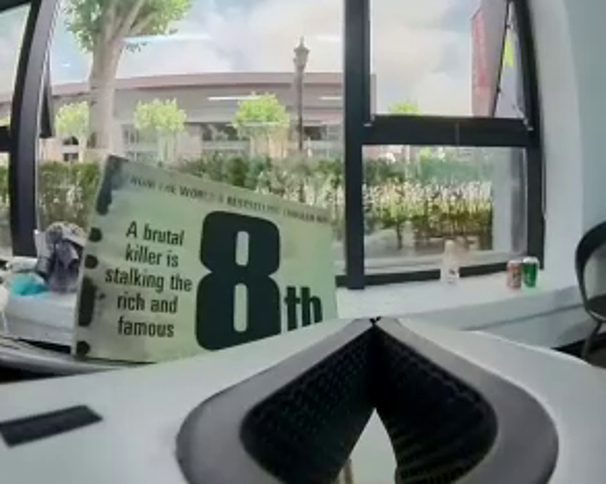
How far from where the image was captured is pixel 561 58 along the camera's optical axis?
2.963 feet

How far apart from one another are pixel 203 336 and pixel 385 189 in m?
1.258

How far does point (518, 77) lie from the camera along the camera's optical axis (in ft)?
3.775

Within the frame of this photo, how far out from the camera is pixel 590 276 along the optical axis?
38.90 inches

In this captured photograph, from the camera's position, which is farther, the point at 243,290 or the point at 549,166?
the point at 549,166

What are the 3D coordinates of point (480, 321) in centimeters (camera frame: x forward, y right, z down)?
(108.4, 65.4, 33.1)

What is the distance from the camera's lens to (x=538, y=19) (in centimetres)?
96.7

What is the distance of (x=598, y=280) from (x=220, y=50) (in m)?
1.950

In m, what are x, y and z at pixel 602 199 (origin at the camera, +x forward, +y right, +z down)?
(0.946, 1.247, -0.114)

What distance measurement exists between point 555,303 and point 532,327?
5.61 inches

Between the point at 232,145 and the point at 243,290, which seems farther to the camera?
the point at 232,145

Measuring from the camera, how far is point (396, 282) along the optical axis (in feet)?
4.512

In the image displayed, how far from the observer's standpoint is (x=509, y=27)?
1.126 metres

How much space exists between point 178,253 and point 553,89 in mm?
1578

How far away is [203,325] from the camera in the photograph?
0.198m

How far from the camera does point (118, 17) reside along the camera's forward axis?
1250 mm

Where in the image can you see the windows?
[431, 116]
